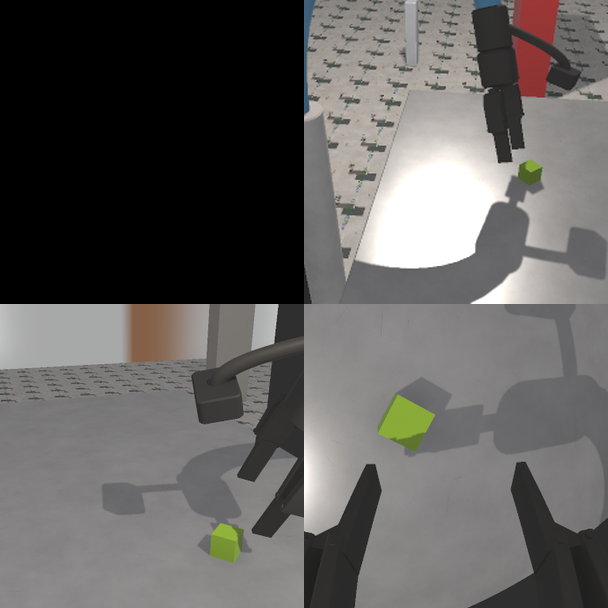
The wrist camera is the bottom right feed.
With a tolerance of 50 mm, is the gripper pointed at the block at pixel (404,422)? yep
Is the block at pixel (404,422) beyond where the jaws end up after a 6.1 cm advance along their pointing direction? nope
